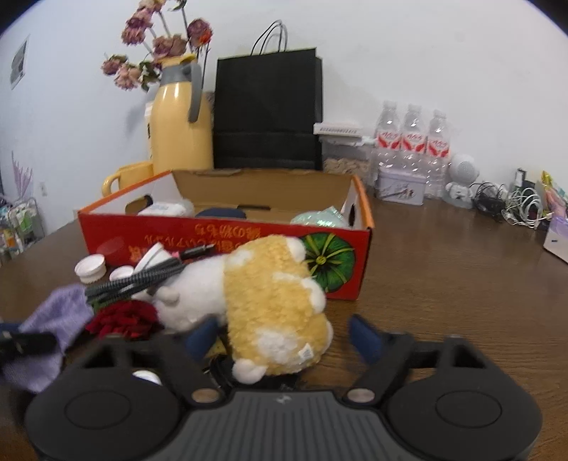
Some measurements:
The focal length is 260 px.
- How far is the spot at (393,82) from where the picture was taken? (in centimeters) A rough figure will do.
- 51 centimeters
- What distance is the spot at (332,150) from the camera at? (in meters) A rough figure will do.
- 0.52 meters
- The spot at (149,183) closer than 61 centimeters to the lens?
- yep
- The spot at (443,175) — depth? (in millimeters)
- 539 millimeters
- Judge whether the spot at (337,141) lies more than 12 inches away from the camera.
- yep
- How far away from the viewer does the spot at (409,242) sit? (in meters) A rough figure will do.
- 0.35 meters
